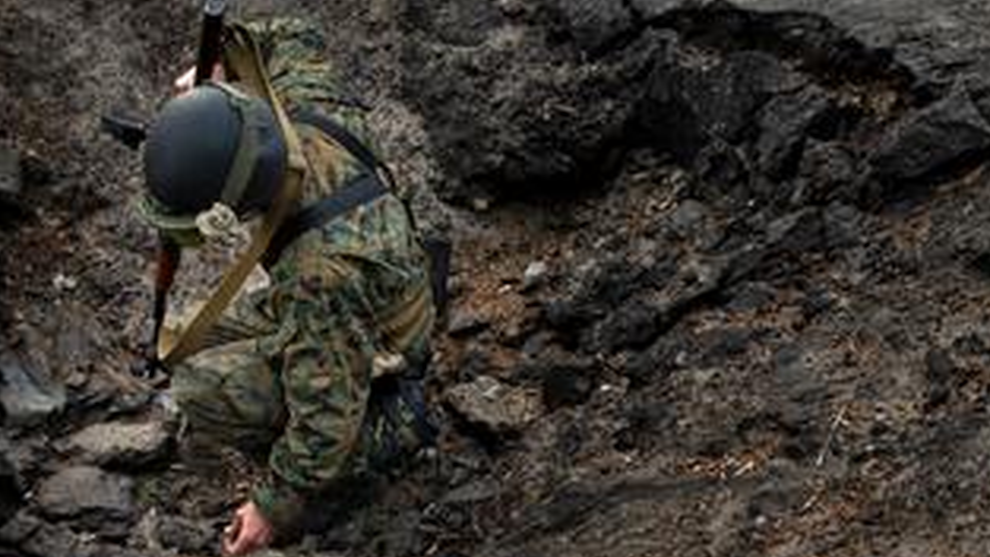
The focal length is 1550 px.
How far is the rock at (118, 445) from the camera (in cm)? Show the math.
Opposite edges: (63, 447), (175, 444)
Real span ≈ 30.6 cm
Span in pixels = √((175 - 63)² + (447 - 444)²) = 112 px
Depth = focal length × real span / span in pixels = 1550 × 30.6 / 112 = 423.5 cm
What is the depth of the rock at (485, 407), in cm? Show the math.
Opposite edges: (444, 391), (535, 421)
Real span ≈ 27.5 cm
Span in pixels = √((535 - 444)² + (421 - 391)²) = 96 px
Depth = focal length × real span / span in pixels = 1550 × 27.5 / 96 = 444.0 cm
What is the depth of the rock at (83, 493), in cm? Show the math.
Opposite edges: (31, 494), (134, 495)
Real span ≈ 26.5 cm
Span in pixels = √((134 - 31)² + (495 - 494)²) = 103 px
Depth = focal length × real span / span in pixels = 1550 × 26.5 / 103 = 398.8 cm
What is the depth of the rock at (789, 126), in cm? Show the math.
Opposite edges: (813, 86), (761, 171)
Real span ≈ 29.4 cm
Span in pixels = √((813 - 761)² + (171 - 86)²) = 100 px
Depth = focal length × real span / span in pixels = 1550 × 29.4 / 100 = 455.7 cm
